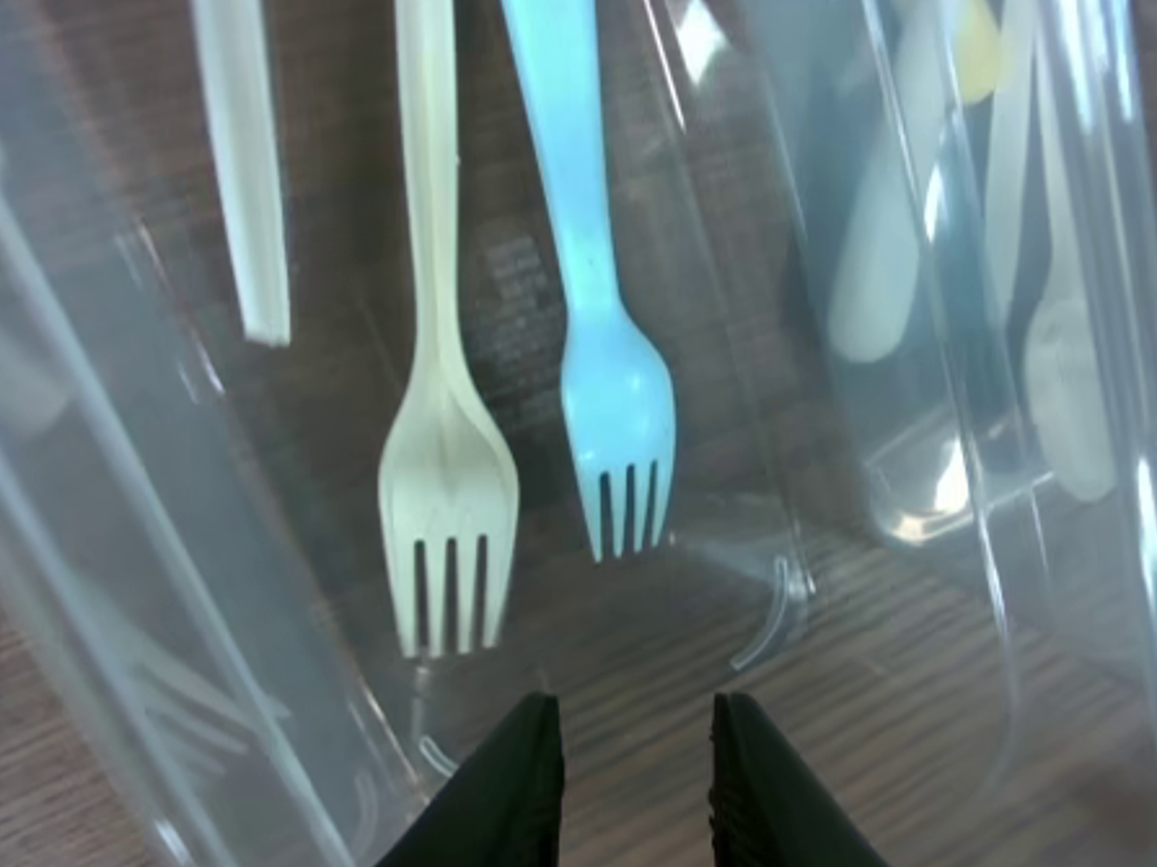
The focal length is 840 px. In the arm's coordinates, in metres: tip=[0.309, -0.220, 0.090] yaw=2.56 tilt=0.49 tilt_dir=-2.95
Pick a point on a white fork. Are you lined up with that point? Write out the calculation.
White fork: pixel (449, 490)
Spot straight below the gripper: (492, 554)
Error right in the picture ≈ -0.009 m
Error up in the picture ≈ 0.015 m
Picture right, in the arm's axes = (cos(yaw), sin(yaw)) = (cos(2.56), sin(2.56)) = (-0.836, 0.549)
Picture up, in the arm's axes = (-sin(yaw), cos(yaw)) = (-0.549, -0.836)
Move = error right × picture right + error up × picture up = -0.009 × (-0.836, 0.549) + 0.015 × (-0.549, -0.836) = (-0.001, -0.017) m
Target = tip + move = (0.309, -0.220) + (-0.001, -0.017) = (0.308, -0.237) m
Length of the move = √((-0.001)² + (-0.017)²) = 0.017 m
Lined up (within 0.02 m)? 0.017 < 0.02, so yes
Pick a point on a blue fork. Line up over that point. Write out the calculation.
Blue fork: pixel (617, 379)
Spot straight below the gripper: (492, 554)
Error right in the picture ≈ 0.028 m
Error up in the picture ≈ 0.035 m
Picture right, in the arm's axes = (cos(yaw), sin(yaw)) = (cos(2.56), sin(2.56)) = (-0.836, 0.549)
Picture up, in the arm's axes = (-sin(yaw), cos(yaw)) = (-0.549, -0.836)
Move = error right × picture right + error up × picture up = 0.028 × (-0.836, 0.549) + 0.035 × (-0.549, -0.836) = (-0.043, -0.014) m
Target = tip + move = (0.309, -0.220) + (-0.043, -0.014) = (0.266, -0.234) m
Length of the move = √((-0.043)² + (-0.014)²) = 0.045 m
Lined up to begin with (within 0.02 m)? 0.045 ≥ 0.02, so no
